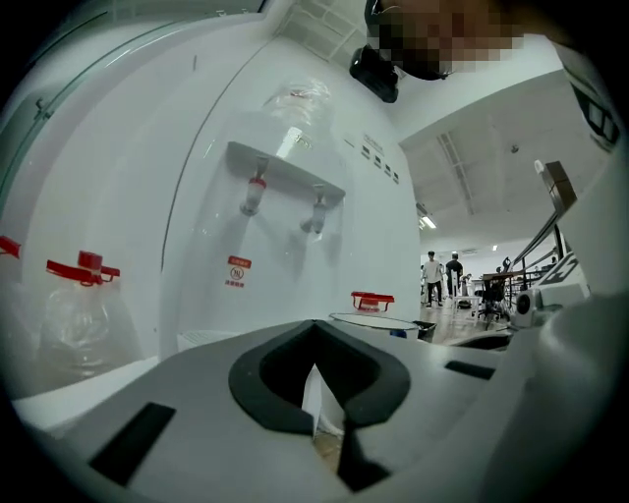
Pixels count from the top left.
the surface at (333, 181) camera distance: 0.284 m
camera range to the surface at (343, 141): 0.784 m
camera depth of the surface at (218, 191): 0.196 m
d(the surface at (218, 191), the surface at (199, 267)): 0.117 m
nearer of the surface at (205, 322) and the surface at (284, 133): the surface at (205, 322)
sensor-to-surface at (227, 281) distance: 0.196 m
